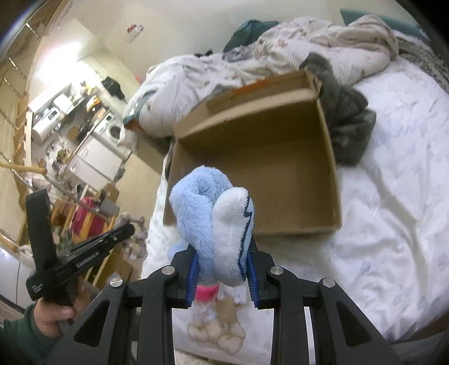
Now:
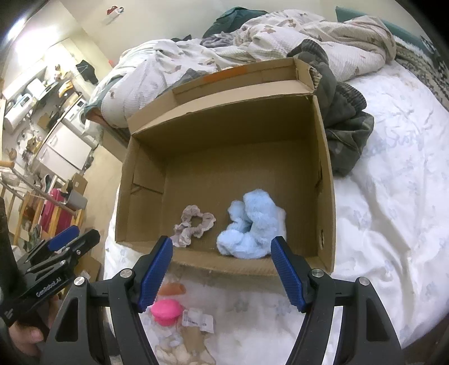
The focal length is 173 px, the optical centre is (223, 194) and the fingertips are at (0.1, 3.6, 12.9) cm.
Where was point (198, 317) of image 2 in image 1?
[233, 290]
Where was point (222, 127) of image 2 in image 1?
[251, 130]
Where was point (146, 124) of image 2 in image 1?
[189, 130]
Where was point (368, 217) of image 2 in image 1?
[377, 197]
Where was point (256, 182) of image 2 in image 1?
[281, 174]
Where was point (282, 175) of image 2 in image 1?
[301, 167]
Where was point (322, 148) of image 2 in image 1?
[326, 143]
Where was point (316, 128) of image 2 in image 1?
[321, 126]
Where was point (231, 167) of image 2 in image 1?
[260, 163]
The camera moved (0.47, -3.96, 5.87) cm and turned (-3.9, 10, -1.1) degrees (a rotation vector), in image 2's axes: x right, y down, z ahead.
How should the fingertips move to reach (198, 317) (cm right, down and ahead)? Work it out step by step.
In image 1: (233, 290)
Lens distortion: too large to triangulate
Estimated depth ≈ 20.1 cm
Right of the camera ≈ -3.5 cm
Down from the camera ≈ 17.7 cm
Offset = (right, down, depth) - fingertips = (-3.5, 17.7, 20.1) - (0.1, 3.6, 12.9) = (-3.6, 14.1, 7.2) cm
Between the fingers? no
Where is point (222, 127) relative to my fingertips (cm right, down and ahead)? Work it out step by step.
In image 1: (251, 130)
Lens distortion: small
With the camera's turn undone = (251, 130) rotated by (3.9, -10, 1.1) degrees = (222, 117)
Disparity in y = 117 - 127 = -10 px
Pixels from centre = 117 - 194 = -77 px
Depth = (focal length * move down - pixels from centre * move ahead) / disparity = (173 * (-3.96) - (-77) * 5.87) / (-10) = (-685.08 - (-451.99)) / (-10) = -233.09 / (-10) = 23.3 cm
Right of the camera ≈ -0.1 cm
Down from the camera ≈ -9.6 cm
Offset = (right, down, depth) - fingertips = (-0.1, -9.6, 23.3) - (0.1, 3.6, 12.9) = (-0.2, -13.2, 10.4) cm
Between the fingers? no
